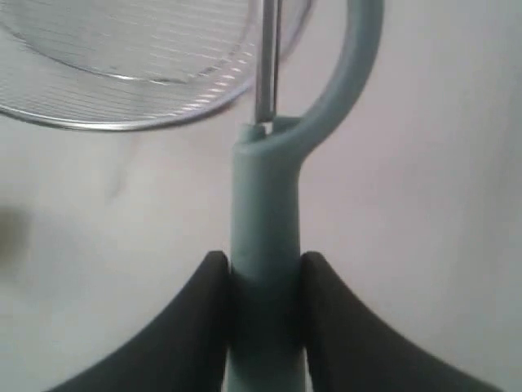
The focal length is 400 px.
**Question:** Point x=465, y=243 or the peeler at x=265, y=205: which one is farther away from the camera?
**Answer:** Point x=465, y=243

**Question:** Tell me how far into the scene point x=97, y=27 sits, measured from the camera. Report lengths in cm.
**Answer:** Roughly 29.1 cm

**Question:** Please tell me the depth of point x=504, y=36 as seen from the camera. Report lengths in cm.
**Answer:** Roughly 24.9 cm

**Question:** How far is the peeler at x=265, y=205 located from point x=107, y=69 (cm)?
**Answer:** Roughly 23.1 cm

**Question:** what is distance of point x=84, y=312 to the camera
Report lengths in cm.
**Answer:** Roughly 29.1 cm

**Question:** camera to point x=107, y=69 distance pls
Report lengths in cm.
**Answer:** Roughly 28.9 cm

